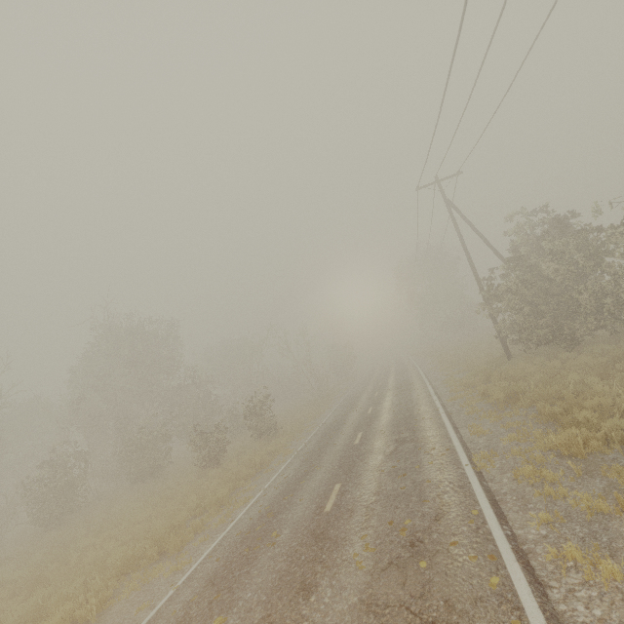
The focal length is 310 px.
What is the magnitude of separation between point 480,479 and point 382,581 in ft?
11.3

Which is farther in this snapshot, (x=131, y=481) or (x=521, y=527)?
(x=131, y=481)

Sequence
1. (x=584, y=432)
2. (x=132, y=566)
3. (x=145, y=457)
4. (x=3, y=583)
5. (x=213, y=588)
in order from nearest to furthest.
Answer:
(x=213, y=588) < (x=584, y=432) < (x=132, y=566) < (x=3, y=583) < (x=145, y=457)

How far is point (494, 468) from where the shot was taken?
7.48 meters

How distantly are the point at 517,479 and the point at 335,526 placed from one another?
13.5ft

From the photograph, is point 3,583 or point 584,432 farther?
point 3,583

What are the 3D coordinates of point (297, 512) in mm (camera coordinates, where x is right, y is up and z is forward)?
(-389, -5509, 8578)

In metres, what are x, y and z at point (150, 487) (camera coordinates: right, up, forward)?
(-11.14, -12.08, 21.53)

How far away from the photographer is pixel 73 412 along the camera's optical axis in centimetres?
2397

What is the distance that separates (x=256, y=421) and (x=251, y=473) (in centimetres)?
652

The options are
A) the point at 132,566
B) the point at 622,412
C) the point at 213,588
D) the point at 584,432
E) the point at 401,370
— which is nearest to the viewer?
the point at 213,588

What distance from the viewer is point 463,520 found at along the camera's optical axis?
19.1 ft

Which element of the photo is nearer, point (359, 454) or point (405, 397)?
point (359, 454)

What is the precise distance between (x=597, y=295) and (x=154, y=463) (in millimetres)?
27580

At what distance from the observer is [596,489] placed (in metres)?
5.57

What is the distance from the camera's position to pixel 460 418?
11.8m

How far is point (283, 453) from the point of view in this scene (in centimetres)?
1711

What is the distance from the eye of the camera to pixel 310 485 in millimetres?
10219

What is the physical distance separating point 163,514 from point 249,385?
19.5 metres

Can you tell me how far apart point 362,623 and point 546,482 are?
4.57 metres

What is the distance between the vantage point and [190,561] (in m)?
8.60

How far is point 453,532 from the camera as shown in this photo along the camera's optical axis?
556cm
